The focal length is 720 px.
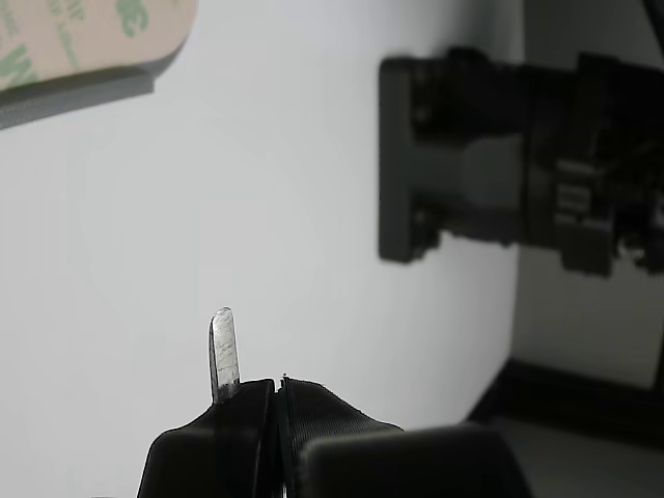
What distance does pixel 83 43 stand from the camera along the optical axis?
194mm

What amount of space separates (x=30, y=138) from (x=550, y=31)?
69.4cm

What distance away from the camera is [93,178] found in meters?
0.24

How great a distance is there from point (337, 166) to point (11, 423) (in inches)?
9.63

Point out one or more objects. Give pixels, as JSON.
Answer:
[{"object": "dark bracket", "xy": [497, 166]}]

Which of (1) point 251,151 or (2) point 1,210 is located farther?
(1) point 251,151

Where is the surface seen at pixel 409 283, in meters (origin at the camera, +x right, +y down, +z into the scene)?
(0.049, 0.013, 0.532)

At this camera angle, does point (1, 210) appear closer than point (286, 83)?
Yes

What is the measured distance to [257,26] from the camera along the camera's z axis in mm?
311

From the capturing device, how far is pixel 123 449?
286mm

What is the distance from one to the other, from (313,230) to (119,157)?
0.16 meters

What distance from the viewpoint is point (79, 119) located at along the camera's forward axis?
0.23 metres

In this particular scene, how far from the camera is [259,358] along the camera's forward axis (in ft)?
1.21

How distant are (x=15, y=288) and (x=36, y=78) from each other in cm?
8.0

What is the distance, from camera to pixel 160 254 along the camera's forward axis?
11.36 inches

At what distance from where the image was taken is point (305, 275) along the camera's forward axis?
0.40 metres

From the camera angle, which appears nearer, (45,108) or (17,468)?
(45,108)

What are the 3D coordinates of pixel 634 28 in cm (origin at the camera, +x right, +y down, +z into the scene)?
(33.4, -27.3, 71.1)
